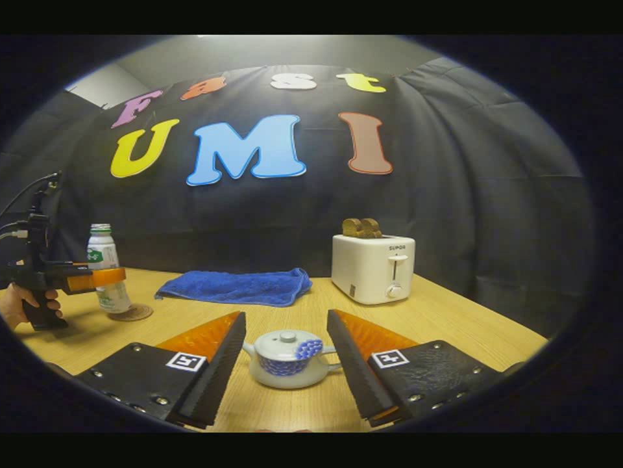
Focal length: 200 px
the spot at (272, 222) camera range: 0.533 m
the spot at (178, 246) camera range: 0.514 m
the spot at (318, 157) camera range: 0.531 m
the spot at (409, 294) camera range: 0.407 m
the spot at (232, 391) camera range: 0.117 m
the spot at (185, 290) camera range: 0.351 m
